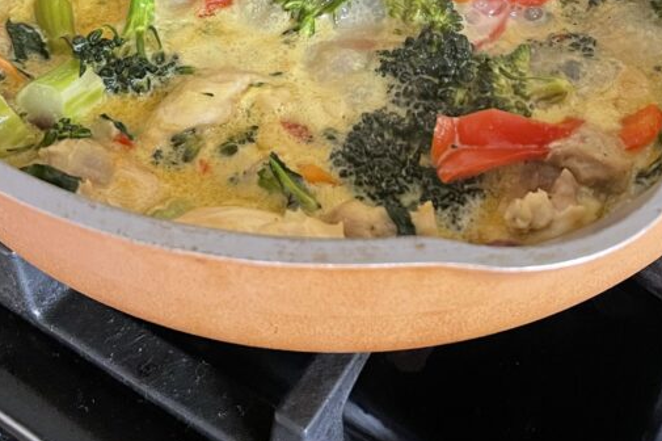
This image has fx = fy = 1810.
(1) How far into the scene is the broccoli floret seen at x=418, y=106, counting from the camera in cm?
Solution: 48.3
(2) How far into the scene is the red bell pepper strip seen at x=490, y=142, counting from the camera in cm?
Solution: 46.5
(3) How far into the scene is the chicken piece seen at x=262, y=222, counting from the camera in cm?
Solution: 42.6
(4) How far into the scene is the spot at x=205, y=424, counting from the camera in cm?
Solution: 42.2
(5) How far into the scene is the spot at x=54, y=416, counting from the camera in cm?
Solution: 42.8
